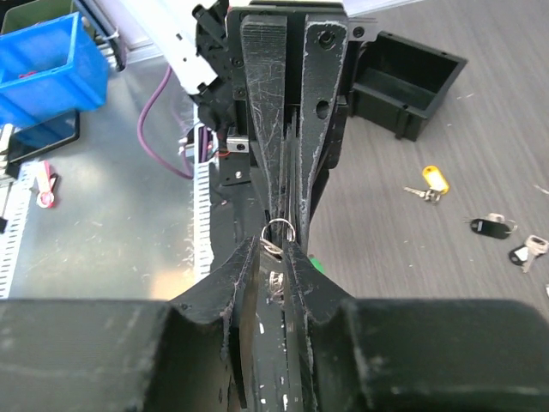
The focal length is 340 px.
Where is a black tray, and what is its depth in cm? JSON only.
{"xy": [402, 81], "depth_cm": 57.5}
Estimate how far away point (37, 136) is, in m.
0.682
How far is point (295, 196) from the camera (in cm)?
17.5
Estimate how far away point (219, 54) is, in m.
0.308
